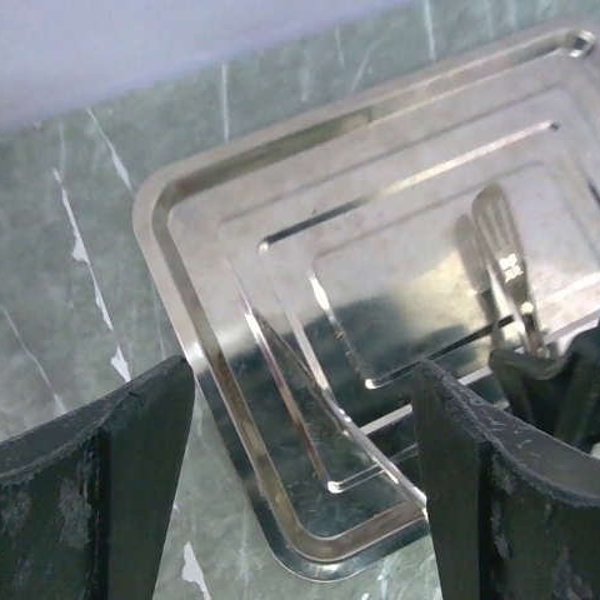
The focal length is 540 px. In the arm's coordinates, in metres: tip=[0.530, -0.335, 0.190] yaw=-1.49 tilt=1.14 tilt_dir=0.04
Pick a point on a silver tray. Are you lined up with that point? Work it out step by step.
Silver tray: pixel (314, 261)
Spot straight below the gripper: (288, 406)
Offset right in the image ≈ 0.014 m
Offset up in the image ≈ 0.087 m
Image right, in the arm's axes = (cos(yaw), sin(yaw)) = (cos(-1.49), sin(-1.49)) = (0.081, -0.997)
Image up, in the arm's axes = (-sin(yaw), cos(yaw)) = (0.997, 0.081)
Move = offset right × image right + offset up × image up = 0.014 × (0.081, -0.997) + 0.087 × (0.997, 0.081) = (0.088, -0.007) m
Goal = tip + move = (0.530, -0.335) + (0.088, -0.007) = (0.618, -0.342) m
Distance to move = √(0.088² + (-0.007)²) = 0.088 m
Lined up (within 0.02 m)? 0.088 ≥ 0.02, so no
